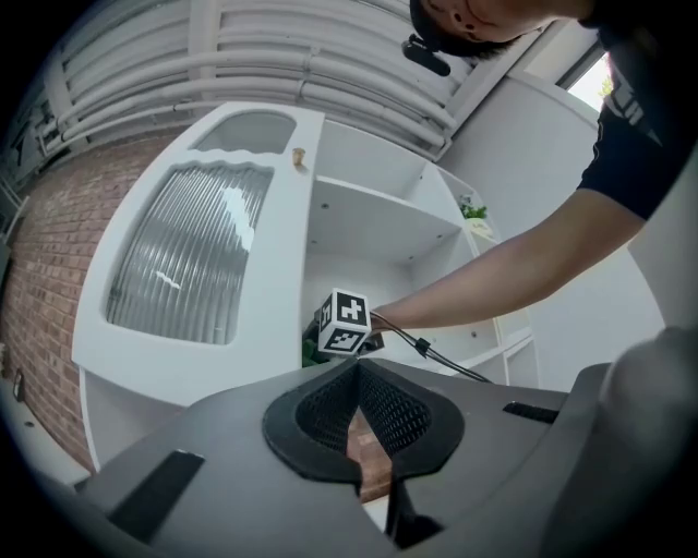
- Could you tell me how far apart the spot at 348,279 and the spot at 256,323 really are? Use a full sentence.
- As the crow flies, the spot at 348,279 to the spot at 256,323 is 13.8 in.
- Tell me the distance between the camera and the spot at 209,183. Use a full sentence.
- The camera is separated from the spot at 209,183 by 6.8 in.
- Is it the case that the spot at 344,166 lies farther from the camera than the spot at 459,227?
- Yes.
- Please compare the spot at 256,323 and the spot at 348,279 and say which is nearer to the camera. Use a full sentence.
- Between the spot at 256,323 and the spot at 348,279, the one more in the foreground is the spot at 256,323.
- Give me the direct distance from the spot at 209,183 to the spot at 228,193. Use a full sentence.
- The actual distance between the spot at 209,183 and the spot at 228,193 is close to 1.6 in.
